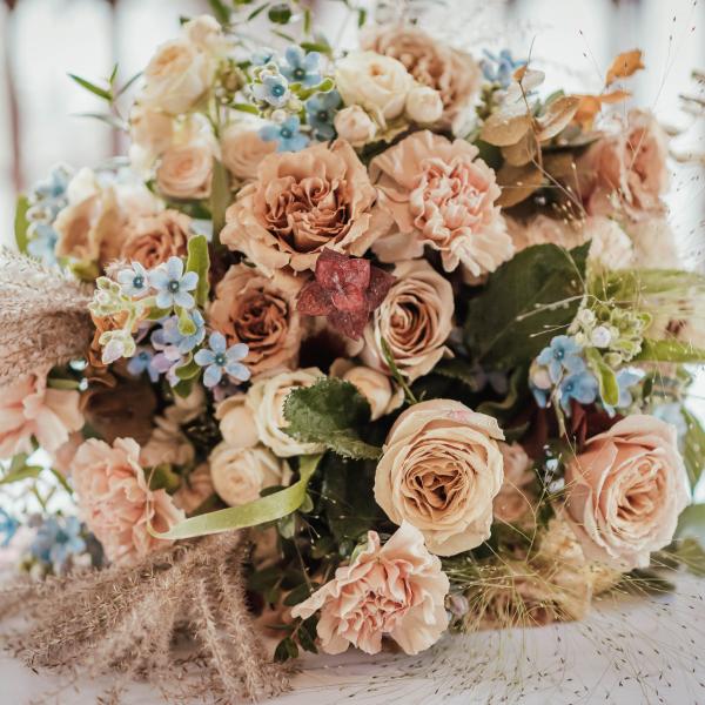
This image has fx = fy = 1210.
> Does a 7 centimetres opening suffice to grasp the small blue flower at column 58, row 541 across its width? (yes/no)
Yes.
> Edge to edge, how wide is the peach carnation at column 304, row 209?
roughly 7.8 centimetres
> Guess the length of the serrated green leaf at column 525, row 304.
8.4 centimetres end to end.
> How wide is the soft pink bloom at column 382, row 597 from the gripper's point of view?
I'd say 6.3 centimetres.
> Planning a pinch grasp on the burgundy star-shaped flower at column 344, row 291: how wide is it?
Close to 4.8 centimetres.
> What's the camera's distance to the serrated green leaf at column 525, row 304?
Depth: 63.6 centimetres.
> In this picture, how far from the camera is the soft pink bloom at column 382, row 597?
It's about 56.0 centimetres away.
